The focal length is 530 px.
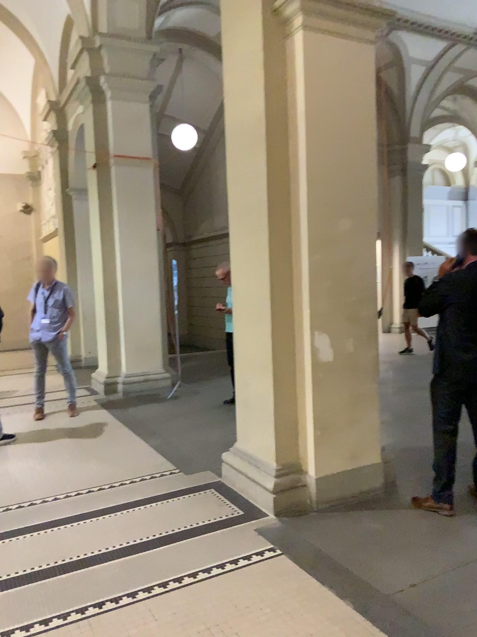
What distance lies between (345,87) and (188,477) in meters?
2.97

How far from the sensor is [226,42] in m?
3.67

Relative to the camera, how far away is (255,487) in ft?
11.8

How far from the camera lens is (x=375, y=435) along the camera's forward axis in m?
3.67

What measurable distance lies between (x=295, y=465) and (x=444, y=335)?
4.21 feet

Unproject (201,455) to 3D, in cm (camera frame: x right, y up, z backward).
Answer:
(-33, -118, -452)

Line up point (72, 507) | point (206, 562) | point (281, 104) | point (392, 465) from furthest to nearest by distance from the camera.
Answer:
point (392, 465)
point (72, 507)
point (281, 104)
point (206, 562)

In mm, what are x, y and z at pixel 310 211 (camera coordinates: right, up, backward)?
(450, 665, -3354)

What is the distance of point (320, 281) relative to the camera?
340cm

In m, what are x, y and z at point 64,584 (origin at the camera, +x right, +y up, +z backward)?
(-0.88, -1.34, -2.66)

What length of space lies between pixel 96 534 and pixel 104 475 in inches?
38.0

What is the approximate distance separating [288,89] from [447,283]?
156 centimetres

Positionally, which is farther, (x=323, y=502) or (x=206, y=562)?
(x=323, y=502)

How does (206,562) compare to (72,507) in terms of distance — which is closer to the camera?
(206,562)

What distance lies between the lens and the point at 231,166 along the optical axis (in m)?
3.71

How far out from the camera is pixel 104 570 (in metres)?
2.78

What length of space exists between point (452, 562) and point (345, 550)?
1.79 feet

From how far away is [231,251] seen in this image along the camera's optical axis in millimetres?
3814

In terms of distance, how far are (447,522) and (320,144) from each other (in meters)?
2.46

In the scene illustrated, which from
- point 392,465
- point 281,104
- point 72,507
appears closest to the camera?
point 281,104

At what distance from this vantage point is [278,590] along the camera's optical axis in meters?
2.53

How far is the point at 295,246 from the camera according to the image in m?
3.44

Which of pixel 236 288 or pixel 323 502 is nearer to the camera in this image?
pixel 323 502
